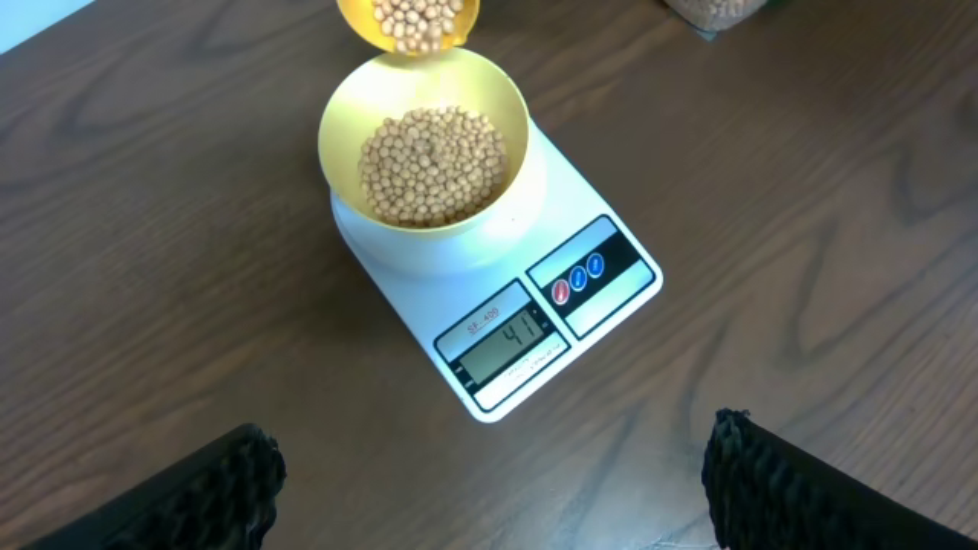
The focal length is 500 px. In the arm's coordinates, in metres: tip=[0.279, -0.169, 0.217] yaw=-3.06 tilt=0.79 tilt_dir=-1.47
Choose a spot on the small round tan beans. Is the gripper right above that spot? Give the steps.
Small round tan beans: pixel (434, 161)
Where the gripper would land: (493, 448)
Offset right in the image ≈ -0.037 m
Offset up in the image ≈ 0.168 m
Image right, in the arm's axes = (cos(yaw), sin(yaw)) = (cos(-3.06), sin(-3.06)) = (-0.997, -0.082)
Image up, in the arm's axes = (-sin(yaw), cos(yaw)) = (0.082, -0.997)
Move = offset right × image right + offset up × image up = -0.037 × (-0.997, -0.082) + 0.168 × (0.082, -0.997) = (0.051, -0.164) m
Goal = tip + move = (0.279, -0.169) + (0.051, -0.164) = (0.330, -0.333) m
Distance to move = √(0.051² + (-0.164)²) = 0.172 m
Lined up (within 0.02 m)? 0.172 ≥ 0.02, so no
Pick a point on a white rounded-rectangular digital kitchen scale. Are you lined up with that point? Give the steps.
White rounded-rectangular digital kitchen scale: pixel (589, 191)
Where the gripper would land: (493, 448)
Offset right in the image ≈ 0.063 m
Offset up in the image ≈ 0.163 m
Image right, in the arm's axes = (cos(yaw), sin(yaw)) = (cos(-3.06), sin(-3.06)) = (-0.997, -0.082)
Image up, in the arm's axes = (-sin(yaw), cos(yaw)) = (0.082, -0.997)
Move = offset right × image right + offset up × image up = 0.063 × (-0.997, -0.082) + 0.163 × (0.082, -0.997) = (-0.049, -0.168) m
Goal = tip + move = (0.279, -0.169) + (-0.049, -0.168) = (0.230, -0.337) m
Distance to move = √((-0.049)² + (-0.168)²) = 0.175 m
Lined up (within 0.02 m)? 0.175 ≥ 0.02, so no
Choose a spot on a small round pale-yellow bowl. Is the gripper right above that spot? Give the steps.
Small round pale-yellow bowl: pixel (344, 122)
Where the gripper would land: (493, 448)
Offset right in the image ≈ -0.090 m
Offset up in the image ≈ 0.181 m
Image right, in the arm's axes = (cos(yaw), sin(yaw)) = (cos(-3.06), sin(-3.06)) = (-0.997, -0.082)
Image up, in the arm's axes = (-sin(yaw), cos(yaw)) = (0.082, -0.997)
Move = offset right × image right + offset up × image up = -0.090 × (-0.997, -0.082) + 0.181 × (0.082, -0.997) = (0.105, -0.173) m
Goal = tip + move = (0.279, -0.169) + (0.105, -0.173) = (0.384, -0.342) m
Distance to move = √(0.105² + (-0.173)²) = 0.202 m
Lined up (within 0.02 m)? 0.202 ≥ 0.02, so no
